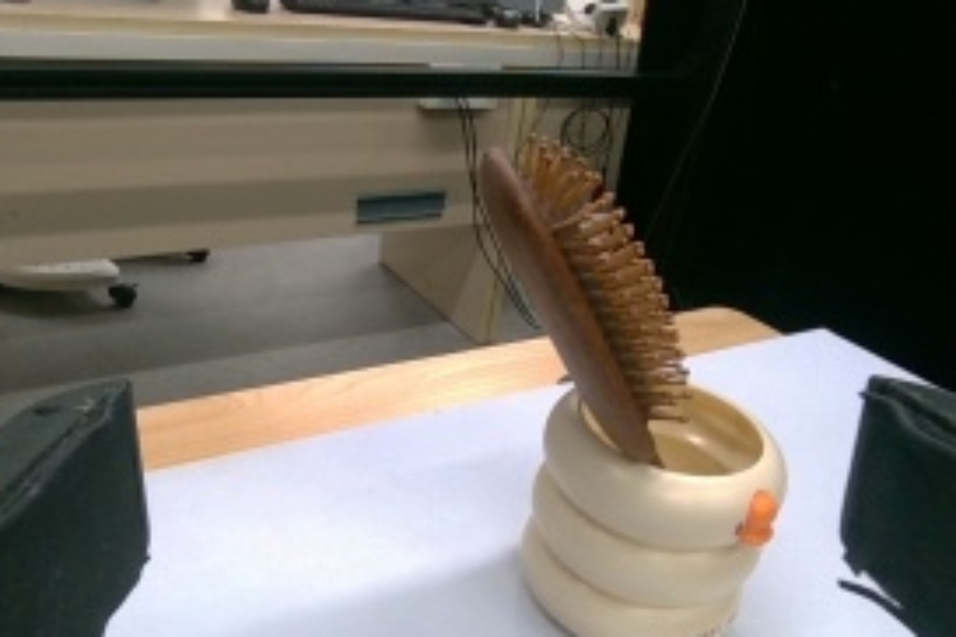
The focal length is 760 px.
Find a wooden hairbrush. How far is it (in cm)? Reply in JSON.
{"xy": [583, 267], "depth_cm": 25.3}
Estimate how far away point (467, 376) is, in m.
0.58
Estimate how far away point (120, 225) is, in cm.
139.6
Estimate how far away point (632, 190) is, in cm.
155.1
